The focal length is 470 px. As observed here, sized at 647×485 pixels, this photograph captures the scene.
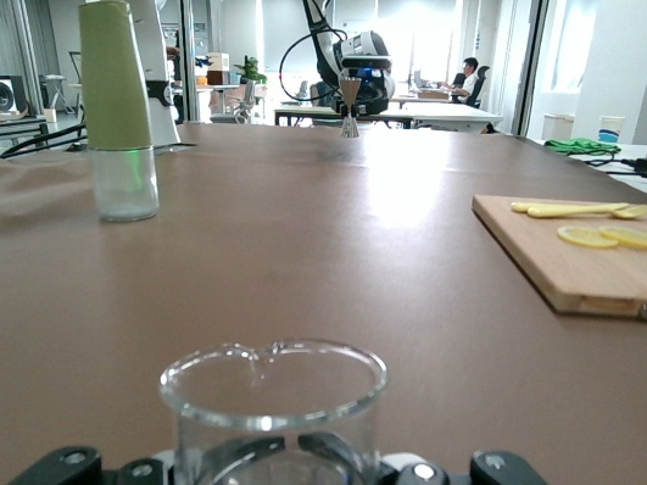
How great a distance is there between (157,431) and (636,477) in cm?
22.4

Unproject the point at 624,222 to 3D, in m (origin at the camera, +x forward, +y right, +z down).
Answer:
(0.555, 0.359, -0.024)

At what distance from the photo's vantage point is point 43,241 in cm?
48.1

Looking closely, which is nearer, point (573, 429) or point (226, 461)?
point (226, 461)

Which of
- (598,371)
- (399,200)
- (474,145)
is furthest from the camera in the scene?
(474,145)

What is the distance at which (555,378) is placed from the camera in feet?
0.914

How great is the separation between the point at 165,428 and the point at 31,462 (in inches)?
2.26

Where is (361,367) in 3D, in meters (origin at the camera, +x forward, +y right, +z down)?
(0.136, 0.011, 0.036)

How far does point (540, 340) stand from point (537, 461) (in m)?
0.122

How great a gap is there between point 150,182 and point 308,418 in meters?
0.524

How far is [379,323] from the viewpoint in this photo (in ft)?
1.108

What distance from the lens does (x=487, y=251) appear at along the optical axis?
49.2 cm

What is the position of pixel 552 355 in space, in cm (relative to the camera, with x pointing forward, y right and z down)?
(30.3, 15.0, 7.4)

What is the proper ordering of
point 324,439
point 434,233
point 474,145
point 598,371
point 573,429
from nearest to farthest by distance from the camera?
1. point 324,439
2. point 573,429
3. point 598,371
4. point 434,233
5. point 474,145

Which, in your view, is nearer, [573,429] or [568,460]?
[568,460]

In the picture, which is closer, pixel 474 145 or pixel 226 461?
pixel 226 461

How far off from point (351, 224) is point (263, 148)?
2.143ft

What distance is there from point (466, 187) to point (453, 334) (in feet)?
1.728

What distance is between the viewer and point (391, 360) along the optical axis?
0.293 meters

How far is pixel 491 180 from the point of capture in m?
0.857

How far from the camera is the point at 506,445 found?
22.4 cm

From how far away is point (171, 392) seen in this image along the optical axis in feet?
0.393

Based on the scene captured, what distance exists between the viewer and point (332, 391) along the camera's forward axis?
13.4 centimetres
